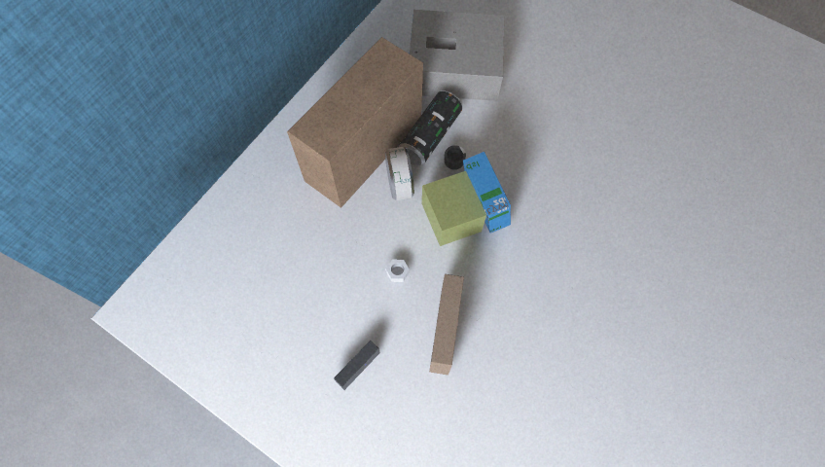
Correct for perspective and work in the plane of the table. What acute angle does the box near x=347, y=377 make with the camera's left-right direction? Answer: ~47°.
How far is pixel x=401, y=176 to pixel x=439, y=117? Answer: ~14.5 cm.
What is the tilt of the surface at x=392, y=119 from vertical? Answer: ~0°.
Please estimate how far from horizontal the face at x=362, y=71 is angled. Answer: ~0°.
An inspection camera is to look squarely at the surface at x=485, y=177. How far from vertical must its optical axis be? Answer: ~10°.
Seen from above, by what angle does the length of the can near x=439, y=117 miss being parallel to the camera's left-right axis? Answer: ~58°.
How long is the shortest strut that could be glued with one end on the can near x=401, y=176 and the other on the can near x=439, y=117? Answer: ~0.5 cm.
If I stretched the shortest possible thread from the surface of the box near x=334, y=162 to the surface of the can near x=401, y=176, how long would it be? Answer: ~1.1 cm.
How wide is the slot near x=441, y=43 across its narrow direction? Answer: ~2.5 cm.
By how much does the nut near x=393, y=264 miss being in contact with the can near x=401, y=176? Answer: ~9.9 cm.
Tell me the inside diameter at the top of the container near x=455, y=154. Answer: ~2.8 cm.
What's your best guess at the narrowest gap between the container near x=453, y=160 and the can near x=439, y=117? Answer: ~1.6 cm.
